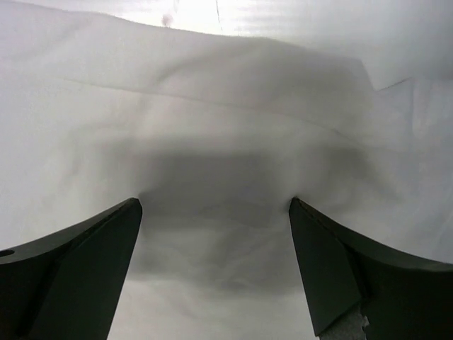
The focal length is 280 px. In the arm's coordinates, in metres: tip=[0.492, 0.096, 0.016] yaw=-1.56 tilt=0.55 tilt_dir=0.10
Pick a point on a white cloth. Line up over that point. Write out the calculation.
White cloth: at (211, 127)
Going straight down, the gripper lands at: (215, 204)
Gap right in the image ≈ -0.002 m
Gap up in the image ≈ 0.041 m
Image right, in the arm's axes = (cos(yaw), sin(yaw)) = (cos(-1.56), sin(-1.56)) = (0.011, -1.000)
Image up, in the arm's axes = (-sin(yaw), cos(yaw)) = (1.000, 0.011)
Move = gap right * image right + gap up * image up = -0.002 * (0.011, -1.000) + 0.041 * (1.000, 0.011) = (0.041, 0.002) m
Goal = tip + move = (0.492, 0.096) + (0.041, 0.002) = (0.533, 0.098) m
Length of the move = sqrt(0.041^2 + 0.002^2) = 0.041 m
Already lined up (within 0.02 m)? 0.041 >= 0.02, so no
